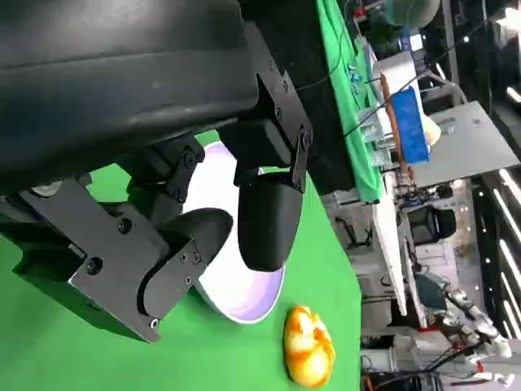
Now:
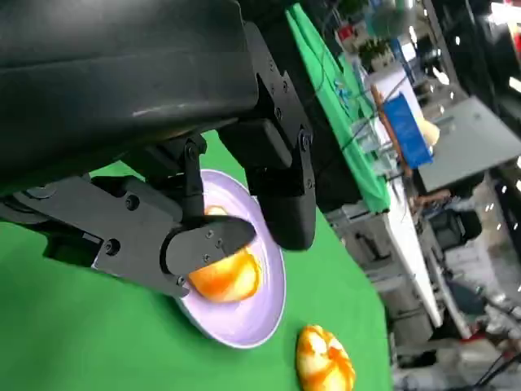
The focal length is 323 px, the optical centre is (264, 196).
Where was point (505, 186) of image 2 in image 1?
[481, 192]
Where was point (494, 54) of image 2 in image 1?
[498, 59]
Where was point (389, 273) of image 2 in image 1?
[365, 260]
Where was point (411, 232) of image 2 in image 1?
[393, 224]
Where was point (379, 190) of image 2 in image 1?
[374, 181]
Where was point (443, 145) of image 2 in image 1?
[440, 145]
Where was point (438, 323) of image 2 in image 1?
[404, 312]
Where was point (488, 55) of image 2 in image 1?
[493, 60]
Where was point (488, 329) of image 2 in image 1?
[444, 322]
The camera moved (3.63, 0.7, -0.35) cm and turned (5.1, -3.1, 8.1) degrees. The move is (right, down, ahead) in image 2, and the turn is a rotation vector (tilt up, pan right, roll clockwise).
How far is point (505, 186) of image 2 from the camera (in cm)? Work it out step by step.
In image 1: (481, 192)
Lens distortion: small
Without the rotation = (481, 192) rotated by (-5.1, 3.1, -8.1) degrees = (506, 188)
Parallax in y = 188 − 186 = 2 px, too small to triangulate
Depth by eye ≈ 392.2 cm
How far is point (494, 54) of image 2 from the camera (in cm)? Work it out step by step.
In image 1: (498, 59)
Lens distortion: small
Without the rotation = (498, 59) rotated by (-5.1, 3.1, -8.1) degrees = (496, 55)
Parallax in x = 496 − 494 = 2 px, too small to triangulate
Depth by eye ≈ 414.2 cm
